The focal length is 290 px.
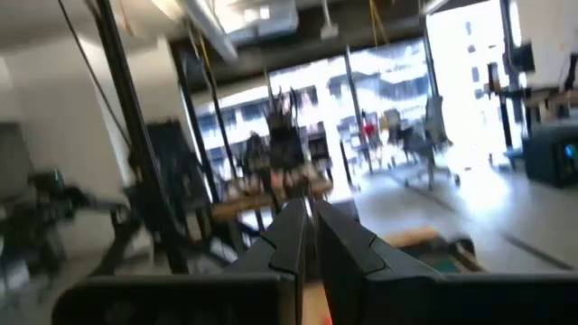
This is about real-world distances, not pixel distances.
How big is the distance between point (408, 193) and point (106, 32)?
3687 mm

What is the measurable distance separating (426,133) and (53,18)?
14.779ft

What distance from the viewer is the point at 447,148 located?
387.3cm

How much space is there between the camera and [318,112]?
4.520 m

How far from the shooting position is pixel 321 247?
0.306 feet

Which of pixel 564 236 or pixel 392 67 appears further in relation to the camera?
pixel 392 67

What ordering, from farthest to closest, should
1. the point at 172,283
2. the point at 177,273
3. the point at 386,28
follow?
the point at 386,28, the point at 177,273, the point at 172,283

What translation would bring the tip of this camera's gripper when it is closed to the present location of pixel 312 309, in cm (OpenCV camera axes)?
(4.7, 33.7, 60.0)

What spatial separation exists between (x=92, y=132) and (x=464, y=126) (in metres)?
5.178

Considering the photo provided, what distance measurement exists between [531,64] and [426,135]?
137.3 cm

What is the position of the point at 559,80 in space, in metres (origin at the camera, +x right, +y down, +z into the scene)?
(3.332, -1.008, 3.588)

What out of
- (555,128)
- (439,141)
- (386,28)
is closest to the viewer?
(555,128)

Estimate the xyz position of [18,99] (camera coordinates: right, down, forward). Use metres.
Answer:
(-3.189, -0.740, 3.427)

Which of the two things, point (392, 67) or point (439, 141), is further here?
point (392, 67)

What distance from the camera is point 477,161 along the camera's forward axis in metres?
4.259

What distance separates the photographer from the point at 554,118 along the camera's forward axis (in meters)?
3.360

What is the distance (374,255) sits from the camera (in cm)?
6.5

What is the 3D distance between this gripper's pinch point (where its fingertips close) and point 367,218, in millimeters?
3333

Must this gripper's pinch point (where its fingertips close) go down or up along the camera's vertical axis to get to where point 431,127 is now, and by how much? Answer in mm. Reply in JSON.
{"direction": "up", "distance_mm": 479}

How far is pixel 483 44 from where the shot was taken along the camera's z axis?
424.5 cm

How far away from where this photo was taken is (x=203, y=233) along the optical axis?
2.028m

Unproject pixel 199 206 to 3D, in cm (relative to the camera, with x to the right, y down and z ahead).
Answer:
(-63.1, 30.6, 205.7)

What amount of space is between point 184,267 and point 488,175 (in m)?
4.047

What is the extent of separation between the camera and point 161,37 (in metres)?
3.597

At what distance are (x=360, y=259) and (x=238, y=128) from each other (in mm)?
4463

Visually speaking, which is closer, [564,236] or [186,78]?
[186,78]

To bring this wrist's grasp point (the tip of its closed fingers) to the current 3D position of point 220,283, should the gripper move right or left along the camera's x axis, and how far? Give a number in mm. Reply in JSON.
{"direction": "left", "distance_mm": 19}
